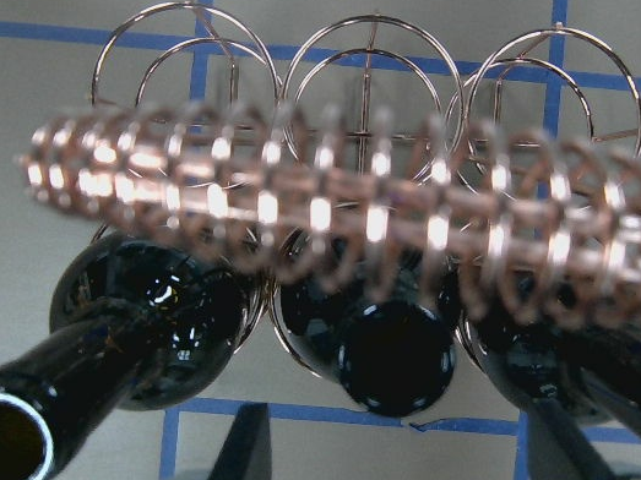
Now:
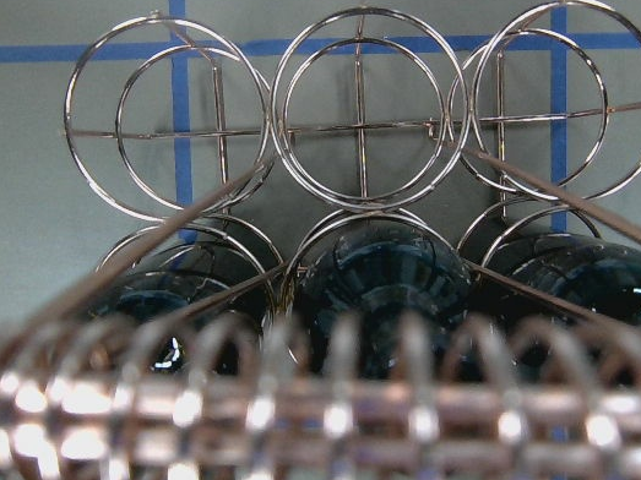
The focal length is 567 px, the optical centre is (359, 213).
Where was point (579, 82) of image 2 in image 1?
[570, 116]
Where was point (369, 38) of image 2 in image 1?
[379, 50]
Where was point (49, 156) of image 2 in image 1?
hidden
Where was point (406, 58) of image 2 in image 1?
[411, 74]
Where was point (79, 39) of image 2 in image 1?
[111, 25]
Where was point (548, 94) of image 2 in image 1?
[541, 124]
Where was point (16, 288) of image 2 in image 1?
[20, 250]
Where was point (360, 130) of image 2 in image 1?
[362, 138]
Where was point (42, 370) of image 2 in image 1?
moved
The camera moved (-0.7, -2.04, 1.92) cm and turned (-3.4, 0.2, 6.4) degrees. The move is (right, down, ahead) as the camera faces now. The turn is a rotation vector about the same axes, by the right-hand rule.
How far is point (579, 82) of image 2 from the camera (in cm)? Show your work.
In image 1: (570, 116)
Lens distortion: small
With the camera's turn undone = (570, 116) rotated by (3.4, -0.2, -6.4) degrees = (556, 58)
Shift in y = 58 - 82 = -24 px
Pixels from centre = 58 - 213 = -155 px
Depth = (focal length × move down - pixels from centre × move ahead) / shift = (567 × (-2.04) - (-155) × 1.92) / (-24) = (-1156.68 - (-297.6)) / (-24) = -859.08 / (-24) = 35.8 cm
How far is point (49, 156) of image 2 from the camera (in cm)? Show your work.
In image 1: hidden, so can't triangulate
Depth by eye ≈ 35.4 cm
